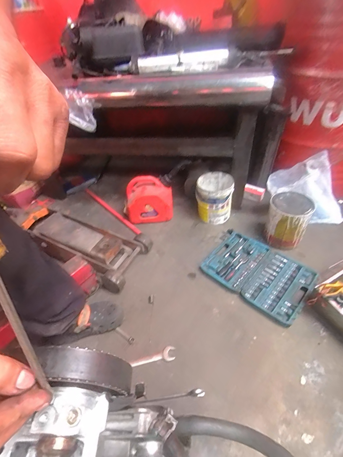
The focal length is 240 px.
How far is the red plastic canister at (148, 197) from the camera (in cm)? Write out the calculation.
Edges: (125, 204), (173, 204)
Actual span ≈ 24.6 cm
Apparent span = 173 - 125 = 48 px
Distance from the camera = focal length * actual span / apparent span = 240 * 24.6 / 48 = 123.0 cm
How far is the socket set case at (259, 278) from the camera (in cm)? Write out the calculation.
Edges: (216, 246), (304, 304)
Actual span ≈ 43.5 cm
Apparent span = sqrt((304 - 216)^2 + (304 - 246)^2) = 105 px
Distance from the camera = focal length * actual span / apparent span = 240 * 43.5 / 105 = 99.4 cm
